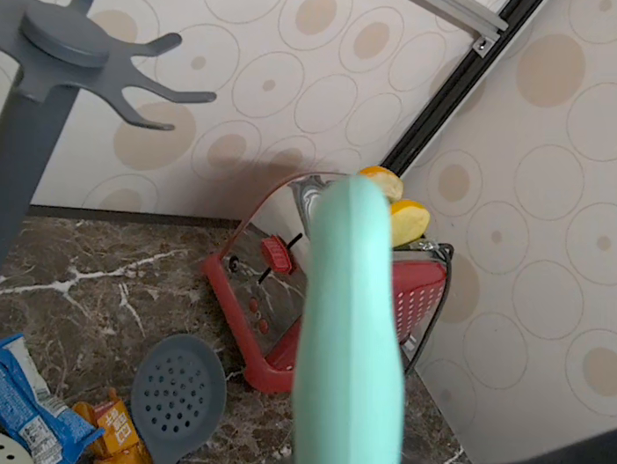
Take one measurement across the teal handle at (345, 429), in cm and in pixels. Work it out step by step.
True size ≈ 1.3 cm
Endpoints: (293, 429), (402, 429)
Apparent size = 402 - 293 = 109 px
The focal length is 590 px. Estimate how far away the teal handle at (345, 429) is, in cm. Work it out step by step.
Depth = focal length × true size / apparent size = 590 × 1.3 / 109 = 7.0 cm
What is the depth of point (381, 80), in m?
0.898
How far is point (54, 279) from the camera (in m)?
0.621
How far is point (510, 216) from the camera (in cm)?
90.1
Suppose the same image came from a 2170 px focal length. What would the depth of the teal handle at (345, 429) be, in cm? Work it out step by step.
Depth = focal length × true size / apparent size = 2170 × 1.3 / 109 = 25.9 cm
